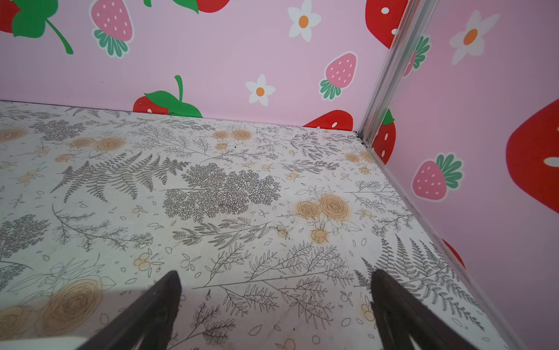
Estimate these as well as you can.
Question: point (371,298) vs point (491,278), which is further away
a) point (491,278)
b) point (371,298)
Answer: a

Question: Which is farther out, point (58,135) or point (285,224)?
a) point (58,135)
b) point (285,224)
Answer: a

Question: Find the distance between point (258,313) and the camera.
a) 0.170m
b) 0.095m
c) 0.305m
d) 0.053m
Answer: a

